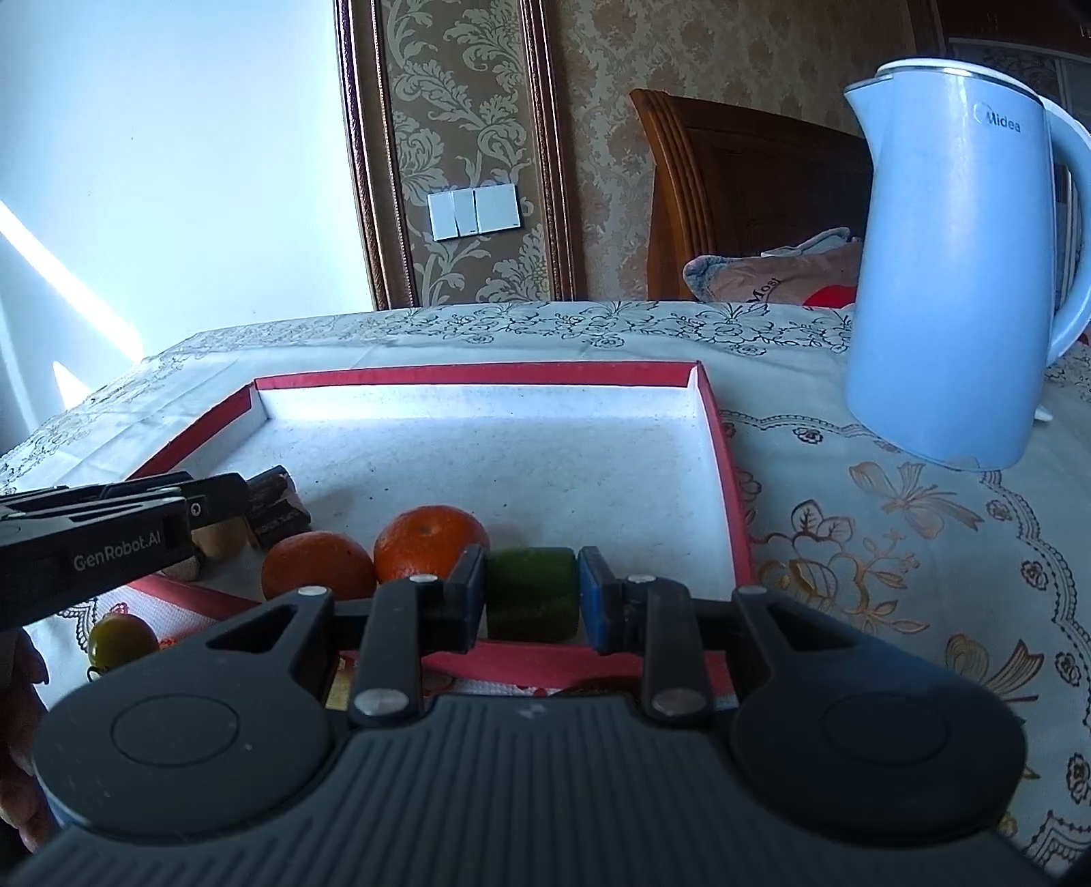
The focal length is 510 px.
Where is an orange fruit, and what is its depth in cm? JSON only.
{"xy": [422, 540], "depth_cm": 17.1}
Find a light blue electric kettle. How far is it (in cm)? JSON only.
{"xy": [956, 331], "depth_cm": 19.6}
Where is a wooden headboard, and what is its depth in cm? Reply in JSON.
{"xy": [744, 183], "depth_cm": 105.5}
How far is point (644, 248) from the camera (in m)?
1.129
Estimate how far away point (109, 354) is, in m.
0.723
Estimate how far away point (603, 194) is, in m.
1.031
